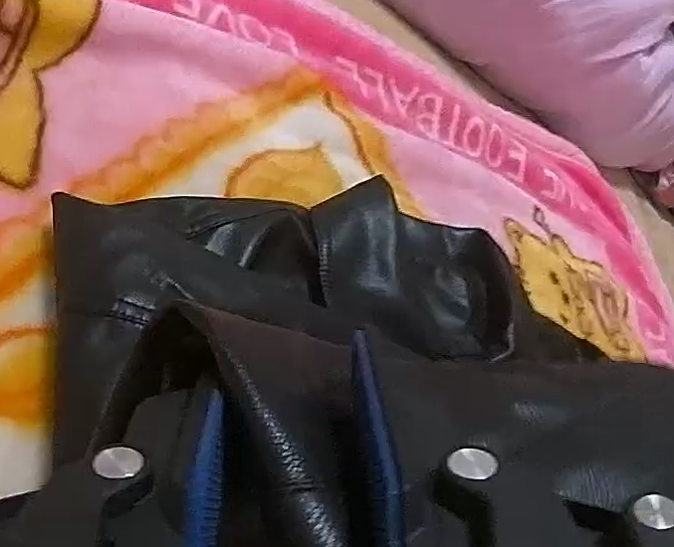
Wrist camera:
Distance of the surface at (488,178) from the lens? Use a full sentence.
From where the picture was taken, the surface at (488,178) is about 57.6 centimetres away.
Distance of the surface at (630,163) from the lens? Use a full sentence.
From where the picture was taken, the surface at (630,163) is about 99.5 centimetres away.
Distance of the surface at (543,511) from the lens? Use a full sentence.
From where the picture was taken, the surface at (543,511) is about 7.5 centimetres away.
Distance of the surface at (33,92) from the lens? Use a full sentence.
From where the picture was taken, the surface at (33,92) is about 30.1 centimetres away.
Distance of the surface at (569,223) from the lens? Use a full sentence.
From where the picture was taken, the surface at (569,223) is about 66.3 centimetres away.
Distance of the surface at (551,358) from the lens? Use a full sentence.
From where the picture was taken, the surface at (551,358) is about 44.7 centimetres away.
